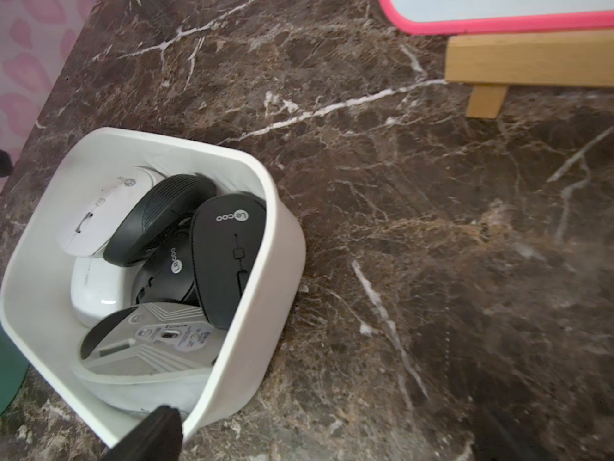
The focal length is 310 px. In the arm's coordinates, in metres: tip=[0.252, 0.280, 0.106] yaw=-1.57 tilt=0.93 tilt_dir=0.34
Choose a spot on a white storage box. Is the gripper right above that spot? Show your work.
White storage box: pixel (43, 327)
Going straight down, the gripper lands at: (391, 406)
Offset right in the picture ~ -0.262 m
Offset up in the picture ~ 0.047 m
Picture right, in the arm's axes = (cos(yaw), sin(yaw)) = (cos(-1.57), sin(-1.57)) = (0.001, -1.000)
Picture up, in the arm's axes = (-sin(yaw), cos(yaw)) = (1.000, 0.001)
Move = offset right * picture right + offset up * picture up = -0.262 * (0.001, -1.000) + 0.047 * (1.000, 0.001) = (0.047, 0.262) m
Goal = tip + move = (0.252, 0.280) + (0.047, 0.262) = (0.299, 0.542) m
Length of the move = sqrt(0.047**2 + 0.262**2) = 0.266 m
Lined up (within 0.02 m)? 0.266 >= 0.02, so no
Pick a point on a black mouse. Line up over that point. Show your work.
Black mouse: pixel (231, 217)
Going straight down, the gripper lands at: (391, 406)
Offset right in the picture ~ -0.085 m
Offset up in the picture ~ 0.103 m
Picture right, in the arm's axes = (cos(yaw), sin(yaw)) = (cos(-1.57), sin(-1.57)) = (0.001, -1.000)
Picture up, in the arm's axes = (-sin(yaw), cos(yaw)) = (1.000, 0.001)
Move = offset right * picture right + offset up * picture up = -0.085 * (0.001, -1.000) + 0.103 * (1.000, 0.001) = (0.103, 0.085) m
Goal = tip + move = (0.252, 0.280) + (0.103, 0.085) = (0.355, 0.365) m
Length of the move = sqrt(0.103**2 + 0.085**2) = 0.134 m
Already lined up (within 0.02 m)? 0.134 >= 0.02, so no
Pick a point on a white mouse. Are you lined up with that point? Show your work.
White mouse: pixel (89, 229)
Going straight down, the gripper lands at: (391, 406)
Offset right in the picture ~ -0.219 m
Offset up in the picture ~ 0.116 m
Picture right, in the arm's axes = (cos(yaw), sin(yaw)) = (cos(-1.57), sin(-1.57)) = (0.001, -1.000)
Picture up, in the arm's axes = (-sin(yaw), cos(yaw)) = (1.000, 0.001)
Move = offset right * picture right + offset up * picture up = -0.219 * (0.001, -1.000) + 0.116 * (1.000, 0.001) = (0.116, 0.219) m
Goal = tip + move = (0.252, 0.280) + (0.116, 0.219) = (0.368, 0.499) m
Length of the move = sqrt(0.116**2 + 0.219**2) = 0.248 m
Lined up (within 0.02 m)? 0.248 >= 0.02, so no
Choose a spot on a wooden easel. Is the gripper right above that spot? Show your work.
Wooden easel: pixel (496, 55)
Going straight down, the gripper lands at: (391, 406)
Offset right in the picture ~ 0.076 m
Offset up in the picture ~ 0.150 m
Picture right, in the arm's axes = (cos(yaw), sin(yaw)) = (cos(-1.57), sin(-1.57)) = (0.001, -1.000)
Picture up, in the arm's axes = (-sin(yaw), cos(yaw)) = (1.000, 0.001)
Move = offset right * picture right + offset up * picture up = 0.076 * (0.001, -1.000) + 0.150 * (1.000, 0.001) = (0.150, -0.076) m
Goal = tip + move = (0.252, 0.280) + (0.150, -0.076) = (0.402, 0.204) m
Length of the move = sqrt(0.150**2 + (-0.076)**2) = 0.168 m
Lined up (within 0.02 m)? 0.168 >= 0.02, so no
